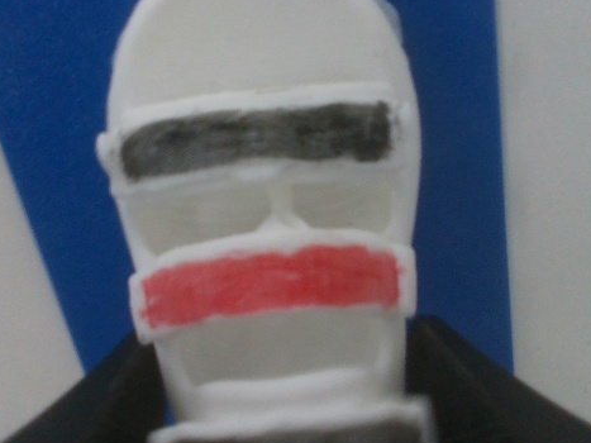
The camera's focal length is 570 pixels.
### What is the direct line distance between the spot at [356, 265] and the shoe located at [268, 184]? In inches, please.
0.7

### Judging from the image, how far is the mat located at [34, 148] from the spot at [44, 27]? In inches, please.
1.0

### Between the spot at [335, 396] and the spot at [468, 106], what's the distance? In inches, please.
3.1

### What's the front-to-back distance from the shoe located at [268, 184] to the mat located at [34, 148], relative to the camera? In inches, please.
1.5

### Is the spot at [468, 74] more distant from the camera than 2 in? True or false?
True

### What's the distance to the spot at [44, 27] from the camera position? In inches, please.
4.6

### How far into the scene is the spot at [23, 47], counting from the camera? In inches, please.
4.6

